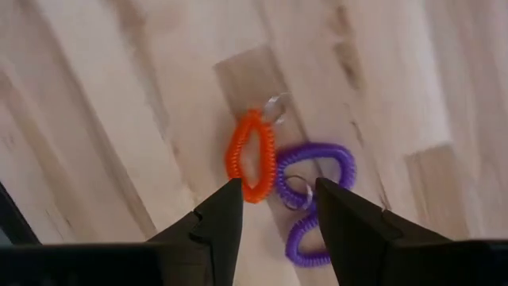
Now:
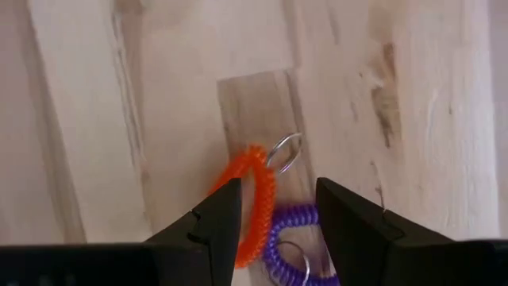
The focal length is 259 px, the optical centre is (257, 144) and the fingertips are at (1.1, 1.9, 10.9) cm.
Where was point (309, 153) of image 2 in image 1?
[295, 105]
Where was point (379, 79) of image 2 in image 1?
[337, 35]
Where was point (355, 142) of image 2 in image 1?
[329, 90]
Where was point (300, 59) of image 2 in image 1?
[273, 34]
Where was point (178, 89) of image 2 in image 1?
[185, 78]
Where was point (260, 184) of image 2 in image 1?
[262, 137]
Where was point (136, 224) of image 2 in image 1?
[177, 187]
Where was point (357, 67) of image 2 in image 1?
[318, 31]
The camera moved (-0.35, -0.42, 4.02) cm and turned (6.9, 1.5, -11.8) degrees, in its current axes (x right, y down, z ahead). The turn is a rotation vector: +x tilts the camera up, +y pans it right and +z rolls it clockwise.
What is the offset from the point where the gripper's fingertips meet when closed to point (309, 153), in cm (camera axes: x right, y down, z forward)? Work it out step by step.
Same point in image 1: (295, 105)
Lens distortion: small
Without the rotation = (295, 105) rotated by (-6.9, -1.5, 11.8) degrees = (292, 144)
Disparity in x = 292 − 309 = -17 px
Pixels from centre = 292 − 257 = 35 px
Depth = (focal length × move right − pixels from centre × move ahead) ÷ disparity = (259 × (-0.35) − 35 × 4.02) ÷ (-17) = (-90.65 − 140.7) ÷ (-17) = -231.35 ÷ (-17) = 13.6 cm
Right of the camera = (x − centre x) × depth ÷ focal length = (309 − 257) × 13.6 ÷ 259 = 2.7 cm
Down from the camera = (y − centre y) × depth ÷ focal length = (153 − 144) × 13.6 ÷ 259 = 0.5 cm
From the fingertips = (right, down, depth) − fingertips = (2.7, 0.5, 13.6) − (1.1, 1.9, 10.9) = (1.6, -1.4, 2.7) cm
Is that point where the fingertips would close? no
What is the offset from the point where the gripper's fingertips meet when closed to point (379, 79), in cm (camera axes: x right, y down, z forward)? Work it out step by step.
Same point in image 1: (337, 35)
Lens distortion: small
Without the rotation = (337, 35) rotated by (-6.9, -1.5, 11.8) degrees = (343, 87)
Disparity in x = 343 − 379 = -36 px
Pixels from centre = 343 − 257 = 86 px
Depth = (focal length × move right − pixels from centre × move ahead) ÷ disparity = (259 × (-0.35) − 86 × 4.02) ÷ (-36) = (-90.65 − 345.72) ÷ (-36) = -436.37 ÷ (-36) = 12.1 cm
Right of the camera = (x − centre x) × depth ÷ focal length = (379 − 257) × 12.1 ÷ 259 = 5.7 cm
Down from the camera = (y − centre y) × depth ÷ focal length = (79 − 144) × 12.1 ÷ 259 = -3.0 cm
From the fingertips = (right, down, depth) − fingertips = (5.7, -3.0, 12.1) − (1.1, 1.9, 10.9) = (4.6, -4.9, 1.2) cm
Is that point where the fingertips would close? no
